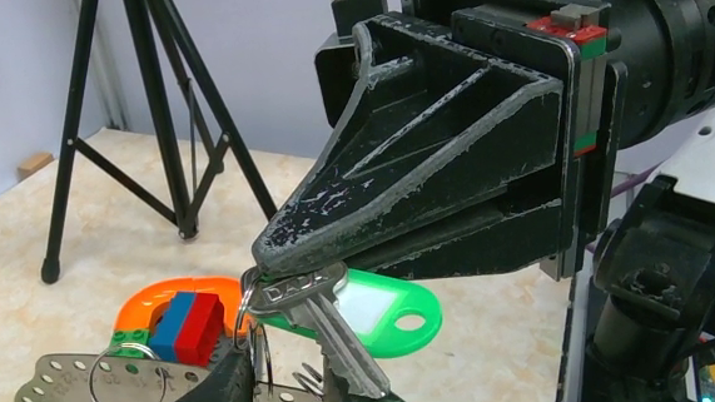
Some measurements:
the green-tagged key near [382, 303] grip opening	21 millimetres
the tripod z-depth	420 millimetres
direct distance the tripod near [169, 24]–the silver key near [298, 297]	376 millimetres
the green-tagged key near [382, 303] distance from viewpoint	114 millimetres
